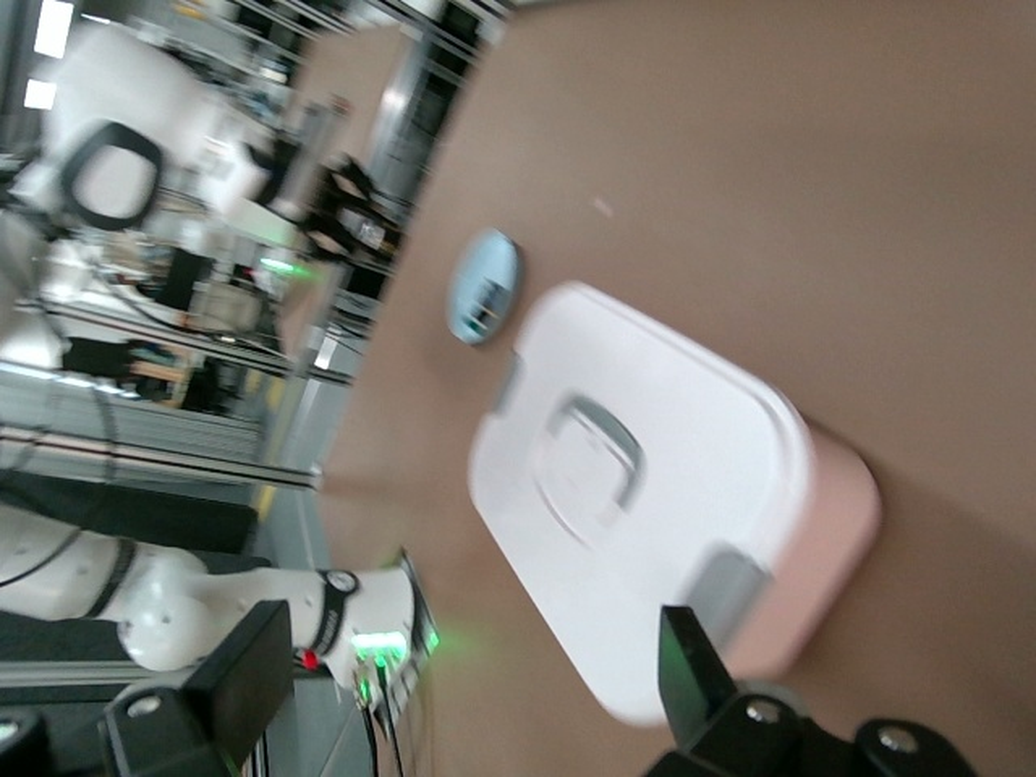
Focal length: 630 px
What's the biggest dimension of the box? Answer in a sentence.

The longest measurement of the box is around 335mm.

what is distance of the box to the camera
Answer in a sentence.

The camera is separated from the box by 425mm.

